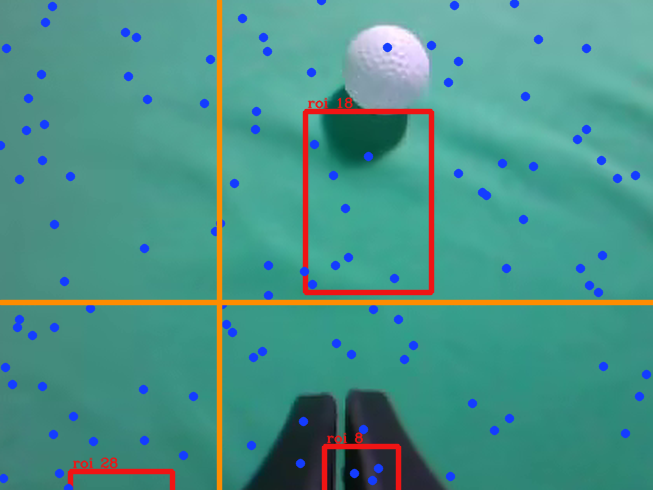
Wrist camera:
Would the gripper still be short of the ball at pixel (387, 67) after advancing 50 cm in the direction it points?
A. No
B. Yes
A

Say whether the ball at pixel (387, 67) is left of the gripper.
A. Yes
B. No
B

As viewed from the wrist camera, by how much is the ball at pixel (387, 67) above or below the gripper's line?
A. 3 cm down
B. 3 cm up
B

